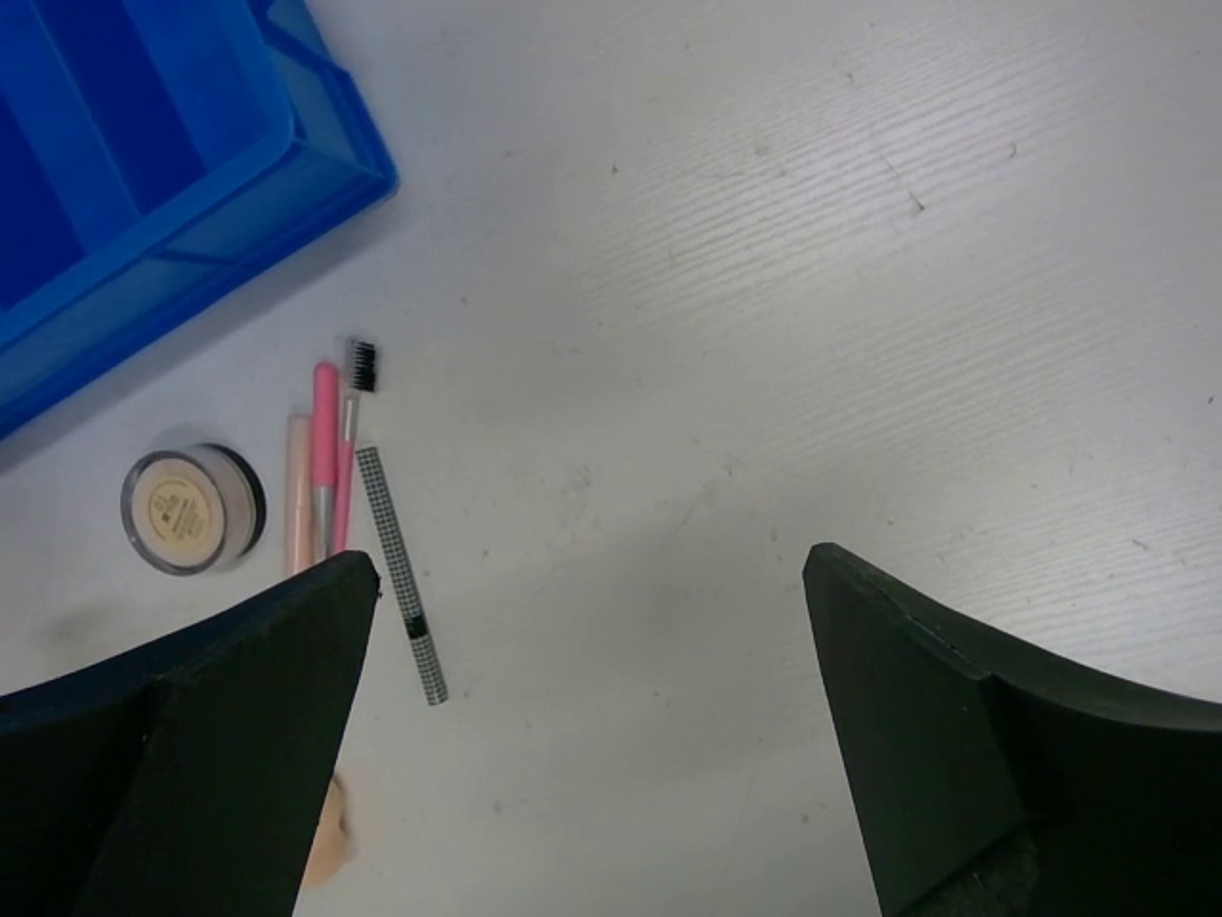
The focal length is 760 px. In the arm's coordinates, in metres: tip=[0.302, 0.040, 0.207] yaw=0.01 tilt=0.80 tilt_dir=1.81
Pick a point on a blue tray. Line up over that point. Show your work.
Blue tray: at (188, 138)
Going straight down, the gripper lands at: (702, 464)
Offset right in the picture ≈ -0.232 m
Offset up in the picture ≈ 0.150 m
Picture right, in the arm's axes = (cos(yaw), sin(yaw)) = (cos(0.01), sin(0.01)) = (1.000, 0.010)
Picture up, in the arm's axes = (-sin(yaw), cos(yaw)) = (-0.010, 1.000)
Move = offset right * picture right + offset up * picture up = -0.232 * (1.000, 0.010) + 0.150 * (-0.010, 1.000) = (-0.234, 0.148) m
Goal = tip + move = (0.302, 0.040) + (-0.234, 0.148) = (0.068, 0.188) m
Length of the move = sqrt((-0.234)^2 + 0.148^2) = 0.277 m
Lined up to begin with (within 0.02 m)? 0.277 >= 0.02, so no
